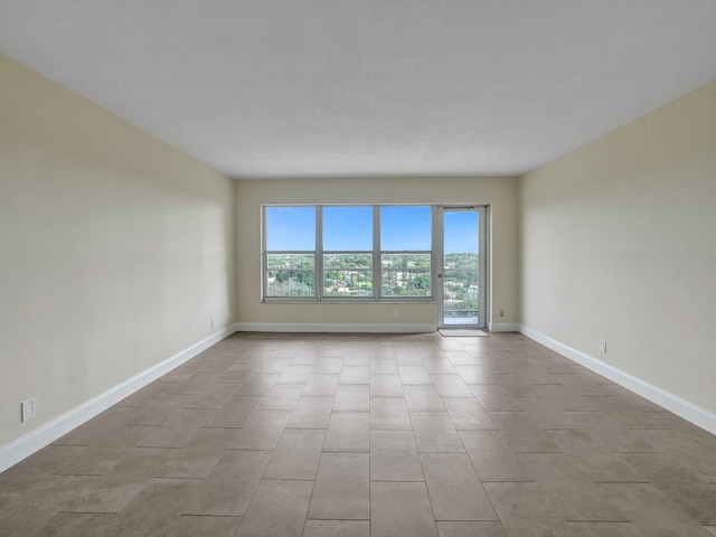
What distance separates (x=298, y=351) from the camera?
4777mm

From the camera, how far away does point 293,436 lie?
255 cm

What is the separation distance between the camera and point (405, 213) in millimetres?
6086

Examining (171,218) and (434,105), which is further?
(171,218)

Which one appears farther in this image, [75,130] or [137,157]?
[137,157]

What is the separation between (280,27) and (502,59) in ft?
4.59

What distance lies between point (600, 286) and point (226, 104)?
13.6 ft

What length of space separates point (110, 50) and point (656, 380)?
4.85 meters

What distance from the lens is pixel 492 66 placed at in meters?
2.37

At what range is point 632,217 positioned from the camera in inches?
133

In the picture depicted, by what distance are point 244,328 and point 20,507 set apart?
4.21m

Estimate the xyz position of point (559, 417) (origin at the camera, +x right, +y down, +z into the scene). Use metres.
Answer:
(1.62, 1.20, 2.85)

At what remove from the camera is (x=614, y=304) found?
3.63 metres

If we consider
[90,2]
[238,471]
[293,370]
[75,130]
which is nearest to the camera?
[90,2]

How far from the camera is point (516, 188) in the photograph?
5891 millimetres

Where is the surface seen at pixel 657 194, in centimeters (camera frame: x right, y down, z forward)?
(260, -65, 309)

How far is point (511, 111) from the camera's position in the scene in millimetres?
3109

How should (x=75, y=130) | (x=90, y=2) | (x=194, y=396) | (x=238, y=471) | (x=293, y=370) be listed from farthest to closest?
(x=293, y=370) → (x=194, y=396) → (x=75, y=130) → (x=238, y=471) → (x=90, y=2)

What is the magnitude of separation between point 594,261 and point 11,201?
5.12m

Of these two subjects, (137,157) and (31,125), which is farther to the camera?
(137,157)

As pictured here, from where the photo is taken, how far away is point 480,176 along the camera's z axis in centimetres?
581

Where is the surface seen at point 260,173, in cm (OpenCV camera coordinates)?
(-153, -148, 554)

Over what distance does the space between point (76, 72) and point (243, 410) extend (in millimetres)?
2770
